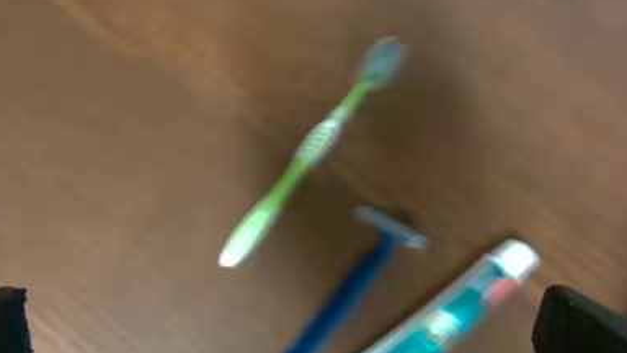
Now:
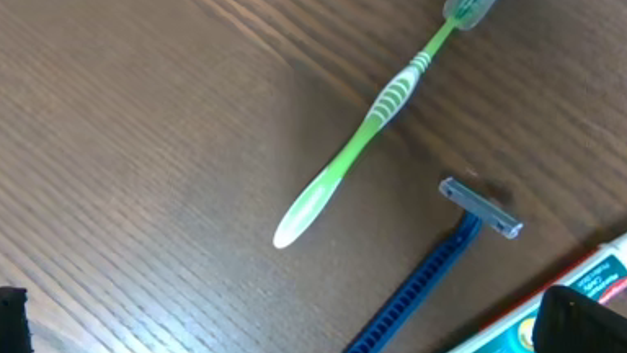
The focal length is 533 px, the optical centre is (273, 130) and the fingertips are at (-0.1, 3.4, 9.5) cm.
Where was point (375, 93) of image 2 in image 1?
[301, 138]
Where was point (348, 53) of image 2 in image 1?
[283, 108]
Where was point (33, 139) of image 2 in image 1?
[12, 180]
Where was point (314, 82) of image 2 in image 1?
[255, 131]
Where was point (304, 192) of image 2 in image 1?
[245, 218]
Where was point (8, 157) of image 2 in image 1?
out of view
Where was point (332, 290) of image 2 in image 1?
[271, 302]
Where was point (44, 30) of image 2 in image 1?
[28, 88]
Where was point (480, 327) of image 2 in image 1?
[393, 327]
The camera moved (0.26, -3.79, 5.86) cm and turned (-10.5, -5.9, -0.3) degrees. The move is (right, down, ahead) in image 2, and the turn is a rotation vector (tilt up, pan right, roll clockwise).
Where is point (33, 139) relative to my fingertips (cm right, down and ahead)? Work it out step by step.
In image 1: (12, 180)
Lens distortion: small
With the camera's turn undone = (12, 180) rotated by (10.5, 5.9, 0.3) degrees = (77, 81)
Parallax in y = 81 - 139 = -58 px
Pixels from centre = 81 - 130 = -49 px
Depth = (focal length * move down - pixels from centre * move ahead) / parallax = (533 * (-3.79) - (-49) * 5.86) / (-58) = (-2020.07 - (-287.14)) / (-58) = -1732.93 / (-58) = 29.9 cm
Right of the camera = (x - centre x) * depth / focal length = (33 - 273) * 29.9 / 533 = -13.5 cm
Down from the camera = (y - centre y) * depth / focal length = (139 - 130) * 29.9 / 533 = 0.5 cm
From the fingertips = (right, down, depth) - fingertips = (-13.5, 0.5, 29.9) - (-0.1, 3.4, 9.5) = (-13.4, -2.9, 20.4) cm
Between the fingers? no
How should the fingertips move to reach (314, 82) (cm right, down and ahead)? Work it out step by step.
In image 1: (255, 131)
Lens distortion: small
With the camera's turn undone = (255, 131) rotated by (10.5, 5.9, 0.3) degrees = (311, 32)
Parallax in y = 32 - 82 = -50 px
Pixels from centre = 32 - 130 = -98 px
Depth = (focal length * move down - pixels from centre * move ahead) / parallax = (533 * (-3.79) - (-98) * 5.86) / (-50) = (-2020.07 - (-574.28)) / (-50) = -1445.79 / (-50) = 28.9 cm
Right of the camera = (x - centre x) * depth / focal length = (314 - 273) * 28.9 / 533 = 2.2 cm
Down from the camera = (y - centre y) * depth / focal length = (82 - 130) * 28.9 / 533 = -2.6 cm
From the fingertips = (right, down, depth) - fingertips = (2.2, -2.6, 28.9) - (-0.1, 3.4, 9.5) = (2.3, -6.0, 19.4) cm
Between the fingers? no
